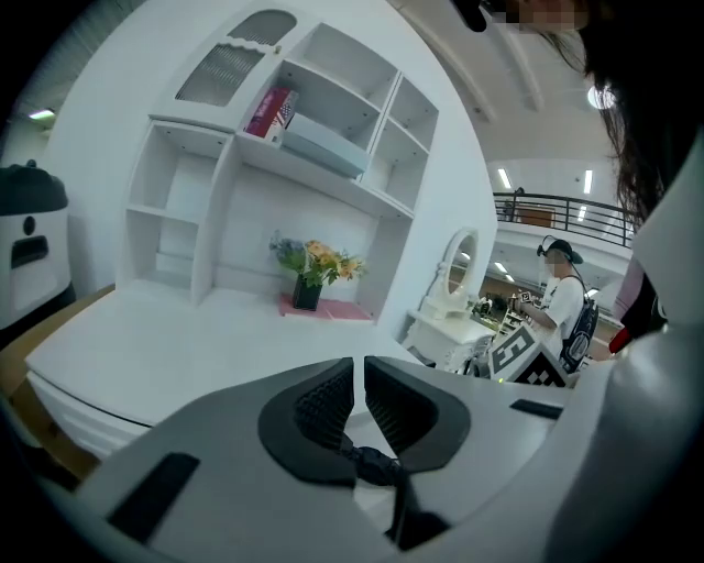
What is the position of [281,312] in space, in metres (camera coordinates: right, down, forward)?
(-0.263, 0.121, 0.555)

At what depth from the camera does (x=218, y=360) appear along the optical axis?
0.264 metres

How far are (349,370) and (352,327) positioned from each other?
0.568m

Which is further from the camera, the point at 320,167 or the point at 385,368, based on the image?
the point at 320,167

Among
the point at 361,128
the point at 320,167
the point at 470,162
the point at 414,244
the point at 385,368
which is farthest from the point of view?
the point at 470,162

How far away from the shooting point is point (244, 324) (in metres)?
0.415

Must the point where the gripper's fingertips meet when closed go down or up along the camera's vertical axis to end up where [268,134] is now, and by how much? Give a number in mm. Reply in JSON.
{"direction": "up", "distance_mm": 506}

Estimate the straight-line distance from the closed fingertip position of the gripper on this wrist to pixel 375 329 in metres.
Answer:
0.618

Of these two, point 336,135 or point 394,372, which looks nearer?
point 394,372

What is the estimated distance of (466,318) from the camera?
1.535 m

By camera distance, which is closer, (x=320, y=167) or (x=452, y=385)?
(x=452, y=385)

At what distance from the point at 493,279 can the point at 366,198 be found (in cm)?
788.3

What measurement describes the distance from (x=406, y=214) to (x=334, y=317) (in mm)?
521

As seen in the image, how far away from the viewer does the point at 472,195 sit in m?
1.293

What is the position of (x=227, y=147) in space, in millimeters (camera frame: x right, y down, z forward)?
(-338, -348, 303)

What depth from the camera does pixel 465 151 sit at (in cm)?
109.1

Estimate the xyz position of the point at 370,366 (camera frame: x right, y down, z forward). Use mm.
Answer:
(9, 55, 95)

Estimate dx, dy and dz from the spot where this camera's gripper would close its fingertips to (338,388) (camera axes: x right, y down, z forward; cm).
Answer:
(-1.7, 0.9, -2.7)

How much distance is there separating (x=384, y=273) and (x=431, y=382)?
28.00 inches

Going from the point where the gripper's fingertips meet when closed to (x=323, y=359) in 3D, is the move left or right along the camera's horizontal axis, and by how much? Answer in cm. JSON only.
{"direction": "left", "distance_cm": 8.9}

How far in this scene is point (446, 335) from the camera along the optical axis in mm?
966

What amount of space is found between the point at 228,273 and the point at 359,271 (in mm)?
532

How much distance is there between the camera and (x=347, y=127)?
22.77 inches

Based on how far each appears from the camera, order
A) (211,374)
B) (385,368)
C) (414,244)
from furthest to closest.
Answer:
(414,244) > (211,374) > (385,368)

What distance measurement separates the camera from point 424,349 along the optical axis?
1.085 meters

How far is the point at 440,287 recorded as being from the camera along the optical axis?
1.288 meters

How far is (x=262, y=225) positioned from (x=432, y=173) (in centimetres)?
108.9
